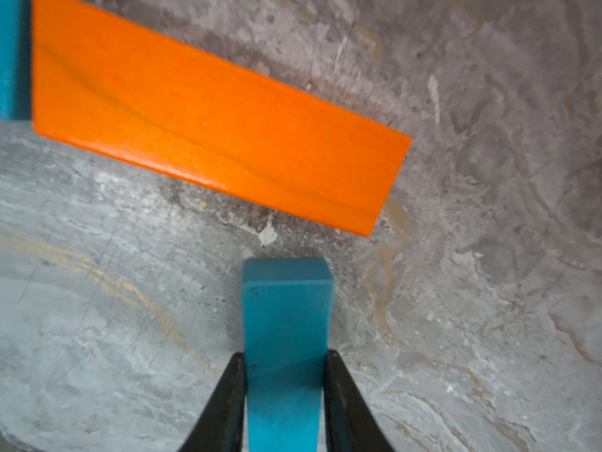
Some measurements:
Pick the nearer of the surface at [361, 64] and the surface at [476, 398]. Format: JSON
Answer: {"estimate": "surface at [361, 64]"}
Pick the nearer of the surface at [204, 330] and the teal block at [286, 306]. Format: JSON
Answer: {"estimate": "teal block at [286, 306]"}
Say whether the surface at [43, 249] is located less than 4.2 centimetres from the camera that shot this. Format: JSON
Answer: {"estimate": false}
